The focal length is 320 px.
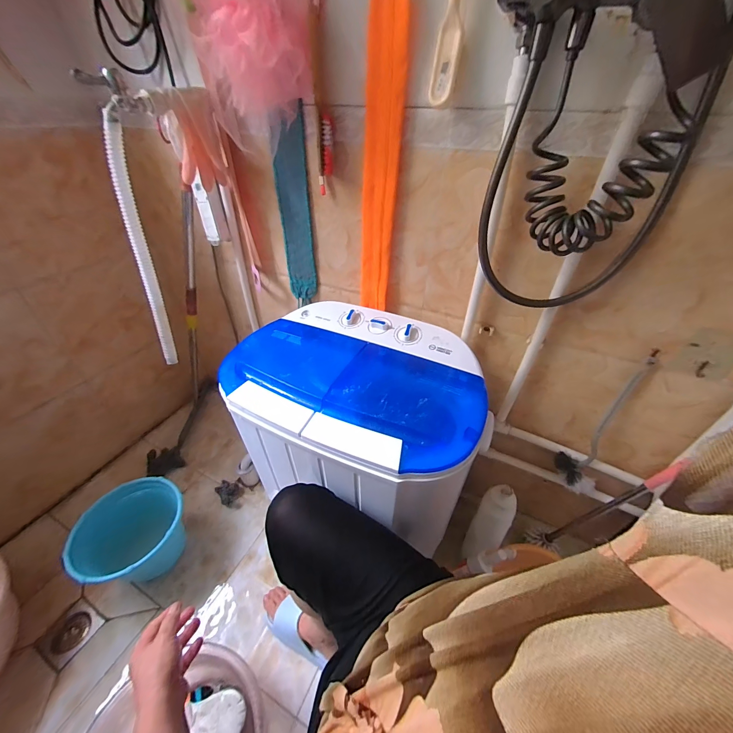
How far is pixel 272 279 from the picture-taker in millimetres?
866

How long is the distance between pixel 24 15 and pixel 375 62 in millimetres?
790

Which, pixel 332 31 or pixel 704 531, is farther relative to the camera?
pixel 332 31

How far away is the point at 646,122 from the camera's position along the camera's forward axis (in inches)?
15.22

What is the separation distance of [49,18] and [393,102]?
81.7 cm

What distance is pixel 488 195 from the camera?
0.456 m

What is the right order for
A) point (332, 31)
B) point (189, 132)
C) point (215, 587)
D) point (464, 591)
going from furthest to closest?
point (215, 587) > point (189, 132) > point (332, 31) > point (464, 591)

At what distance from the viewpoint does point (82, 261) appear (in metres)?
0.872

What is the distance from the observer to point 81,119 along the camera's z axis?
79.0 centimetres

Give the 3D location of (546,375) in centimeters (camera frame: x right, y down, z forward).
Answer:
(37.2, 1.8, 65.2)

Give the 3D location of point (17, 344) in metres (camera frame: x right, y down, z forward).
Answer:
(-0.953, -0.061, 0.864)

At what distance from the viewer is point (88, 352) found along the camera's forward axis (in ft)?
3.045

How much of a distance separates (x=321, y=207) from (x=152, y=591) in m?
1.033

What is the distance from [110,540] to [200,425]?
450 millimetres

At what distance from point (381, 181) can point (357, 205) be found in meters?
0.079

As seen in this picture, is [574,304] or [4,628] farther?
[4,628]

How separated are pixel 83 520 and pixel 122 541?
0.340ft

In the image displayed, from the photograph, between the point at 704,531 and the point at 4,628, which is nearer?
the point at 704,531

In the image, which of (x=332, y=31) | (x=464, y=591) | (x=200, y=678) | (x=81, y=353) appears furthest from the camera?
(x=81, y=353)

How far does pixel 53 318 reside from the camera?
885 millimetres

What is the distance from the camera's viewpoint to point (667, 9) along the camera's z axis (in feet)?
0.873

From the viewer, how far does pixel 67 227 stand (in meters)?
0.831

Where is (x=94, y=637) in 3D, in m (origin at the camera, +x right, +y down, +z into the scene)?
(-0.646, 0.645, 0.751)
